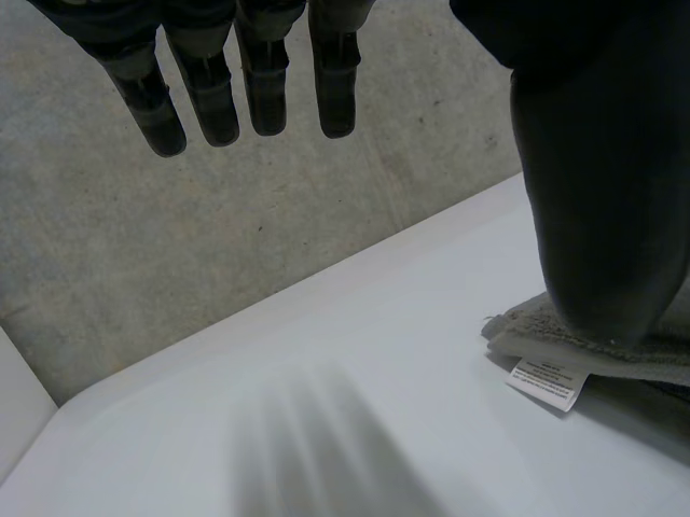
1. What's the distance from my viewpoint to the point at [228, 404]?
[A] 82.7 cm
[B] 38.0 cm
B
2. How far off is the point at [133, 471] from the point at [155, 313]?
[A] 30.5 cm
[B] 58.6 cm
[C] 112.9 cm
A
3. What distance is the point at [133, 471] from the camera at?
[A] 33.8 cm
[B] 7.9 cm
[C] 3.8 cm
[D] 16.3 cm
A
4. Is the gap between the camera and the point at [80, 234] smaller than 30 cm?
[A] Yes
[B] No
B
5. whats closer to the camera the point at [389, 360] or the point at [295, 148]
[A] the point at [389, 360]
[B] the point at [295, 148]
A
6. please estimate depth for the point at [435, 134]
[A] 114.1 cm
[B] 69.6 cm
B
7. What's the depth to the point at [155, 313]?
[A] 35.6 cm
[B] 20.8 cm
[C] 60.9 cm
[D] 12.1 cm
C
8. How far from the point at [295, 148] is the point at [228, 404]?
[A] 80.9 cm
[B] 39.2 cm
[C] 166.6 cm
B
